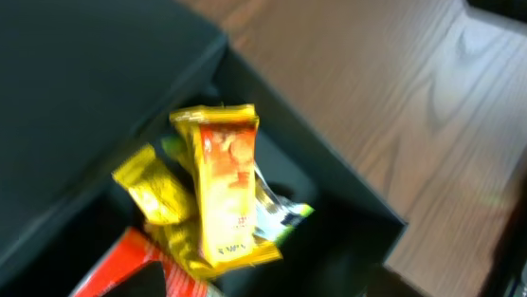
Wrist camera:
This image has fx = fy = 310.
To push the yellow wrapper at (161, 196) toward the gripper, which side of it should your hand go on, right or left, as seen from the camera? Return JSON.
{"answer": "left"}
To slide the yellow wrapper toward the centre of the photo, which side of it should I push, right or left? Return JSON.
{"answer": "left"}
